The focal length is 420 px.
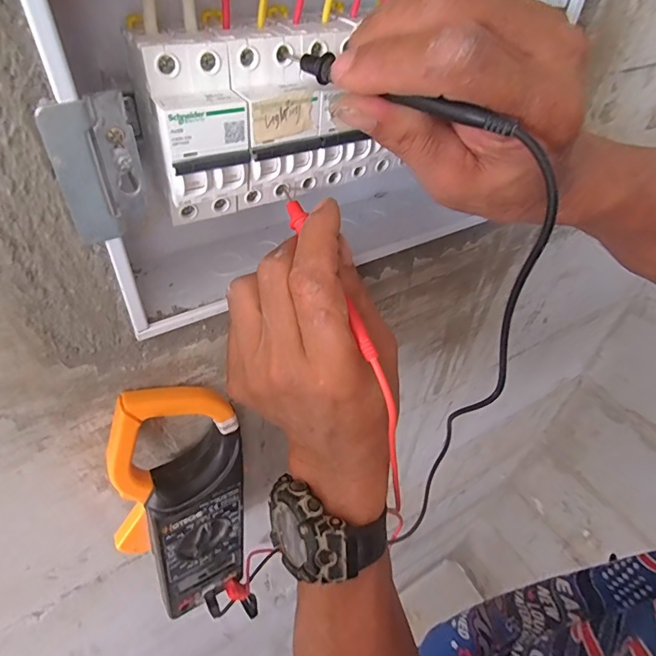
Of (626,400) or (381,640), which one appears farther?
(626,400)

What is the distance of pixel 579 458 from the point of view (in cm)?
90.9

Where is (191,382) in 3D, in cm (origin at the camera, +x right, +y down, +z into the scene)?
(-9.0, 3.3, 26.8)

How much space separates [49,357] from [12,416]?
4.1 cm

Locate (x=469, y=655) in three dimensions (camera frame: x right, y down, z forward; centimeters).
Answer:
(13.2, 31.4, 46.8)

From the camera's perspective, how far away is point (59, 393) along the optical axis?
0.217 meters

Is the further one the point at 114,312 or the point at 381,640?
the point at 381,640

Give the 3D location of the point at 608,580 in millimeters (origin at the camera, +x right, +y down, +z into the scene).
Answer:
(202, 180, 355)

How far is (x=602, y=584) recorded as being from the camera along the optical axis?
1.177 feet

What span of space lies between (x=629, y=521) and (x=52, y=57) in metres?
1.077

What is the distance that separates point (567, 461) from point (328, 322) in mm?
926

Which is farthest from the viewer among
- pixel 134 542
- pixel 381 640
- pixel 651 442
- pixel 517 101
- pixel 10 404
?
pixel 651 442

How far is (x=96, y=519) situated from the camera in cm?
30.9

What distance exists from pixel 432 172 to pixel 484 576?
150.1 centimetres

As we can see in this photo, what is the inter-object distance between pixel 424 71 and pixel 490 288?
303 mm

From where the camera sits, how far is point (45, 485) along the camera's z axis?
26.0 cm

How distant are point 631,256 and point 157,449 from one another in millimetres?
358

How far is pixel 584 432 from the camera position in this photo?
2.846ft

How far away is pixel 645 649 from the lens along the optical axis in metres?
0.280

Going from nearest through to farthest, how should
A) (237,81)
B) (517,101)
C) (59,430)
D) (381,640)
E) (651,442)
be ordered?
(517,101) < (237,81) < (59,430) < (381,640) < (651,442)

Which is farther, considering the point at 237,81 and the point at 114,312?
the point at 114,312

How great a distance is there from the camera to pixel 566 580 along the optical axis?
0.389 metres

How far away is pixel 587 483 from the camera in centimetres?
92.2
